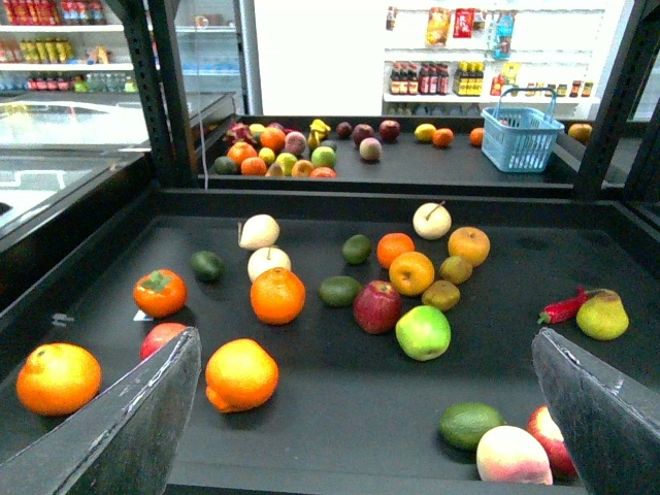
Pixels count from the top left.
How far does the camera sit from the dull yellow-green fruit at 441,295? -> 0.742 meters
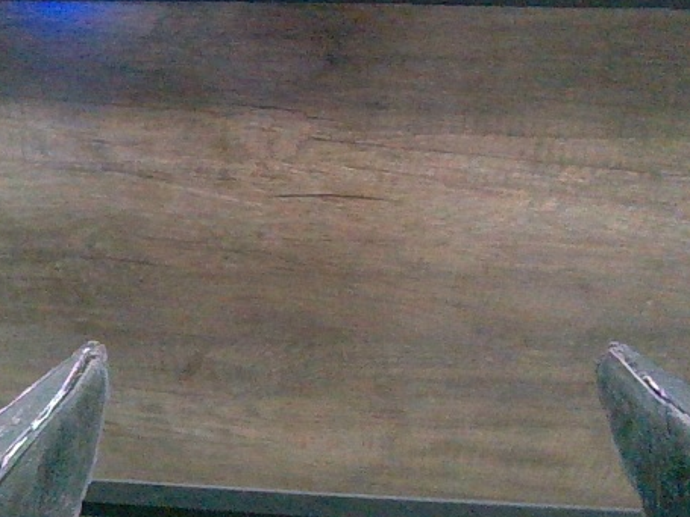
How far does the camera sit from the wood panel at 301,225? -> 0.414 meters
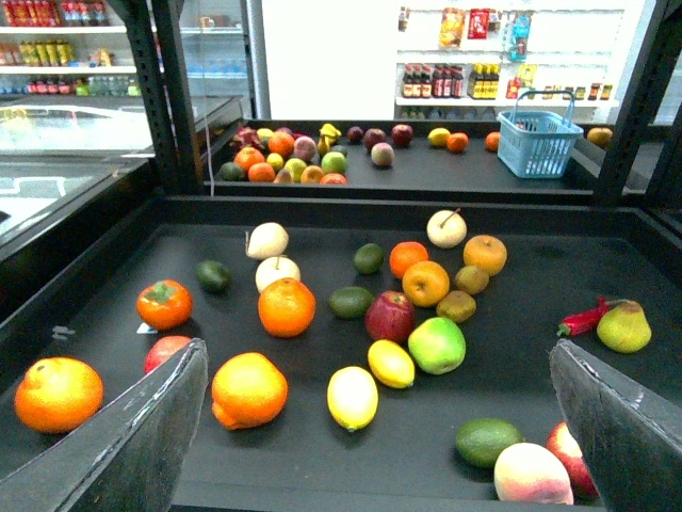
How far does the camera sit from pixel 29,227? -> 0.739 meters
